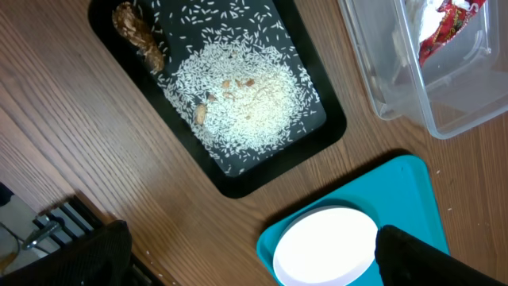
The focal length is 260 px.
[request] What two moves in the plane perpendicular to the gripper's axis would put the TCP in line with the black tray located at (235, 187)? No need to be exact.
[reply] Go 3cm to the left and 14cm down.
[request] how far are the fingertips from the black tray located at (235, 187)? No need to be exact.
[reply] Distance is 27cm.
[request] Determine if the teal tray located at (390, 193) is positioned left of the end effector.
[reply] No.
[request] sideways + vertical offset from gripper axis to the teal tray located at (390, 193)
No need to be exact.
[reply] You'd move 23cm to the right and 19cm down.
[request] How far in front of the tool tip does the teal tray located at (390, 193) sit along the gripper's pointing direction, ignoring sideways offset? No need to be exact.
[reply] 28cm from the fingertips.
